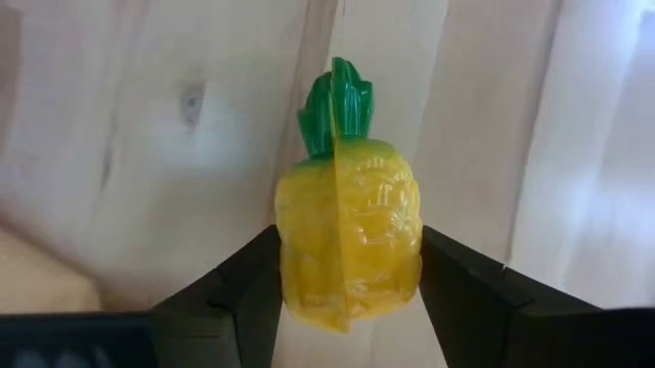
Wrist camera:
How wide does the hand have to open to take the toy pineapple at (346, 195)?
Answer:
4.0 cm
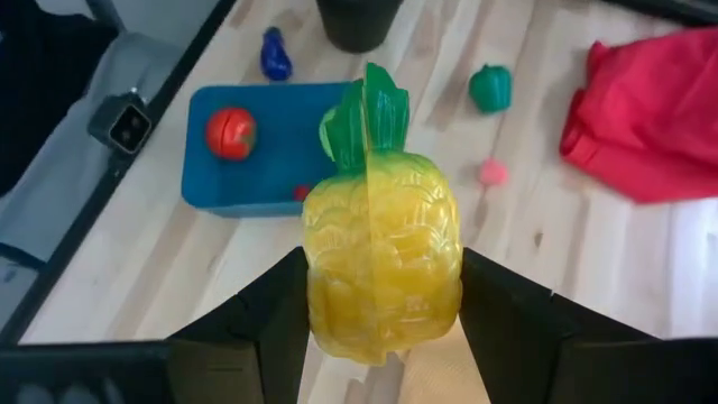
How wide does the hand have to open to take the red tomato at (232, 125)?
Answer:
4.7 cm
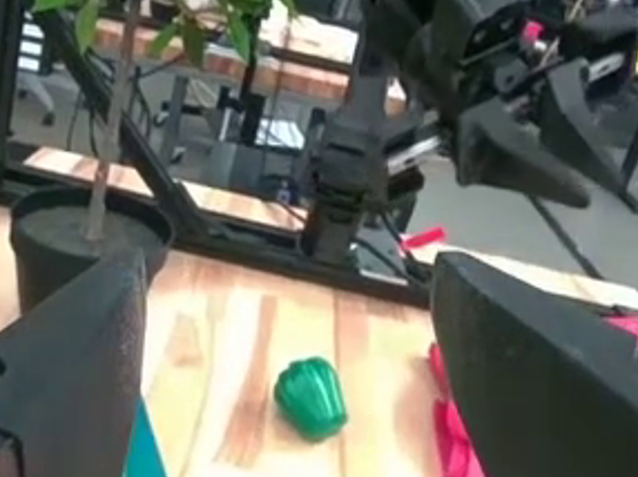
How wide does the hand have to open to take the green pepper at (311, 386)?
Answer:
4.3 cm
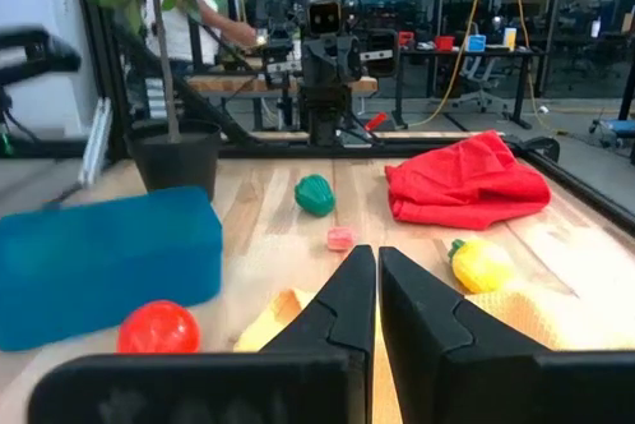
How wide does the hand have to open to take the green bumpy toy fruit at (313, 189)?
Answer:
5.3 cm
